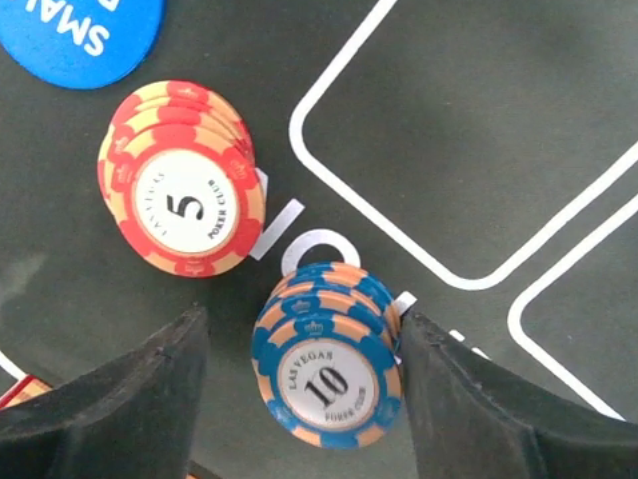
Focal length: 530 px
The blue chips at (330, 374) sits 14.1 cm from the camera.
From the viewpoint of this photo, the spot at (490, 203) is 13.7 cm away.
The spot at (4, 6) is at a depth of 13.1 cm.
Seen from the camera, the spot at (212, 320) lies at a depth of 16.0 cm.
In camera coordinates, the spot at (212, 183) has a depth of 12.7 cm.
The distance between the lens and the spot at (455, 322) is 14.9 cm.
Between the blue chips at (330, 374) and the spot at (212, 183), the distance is 5.9 cm.
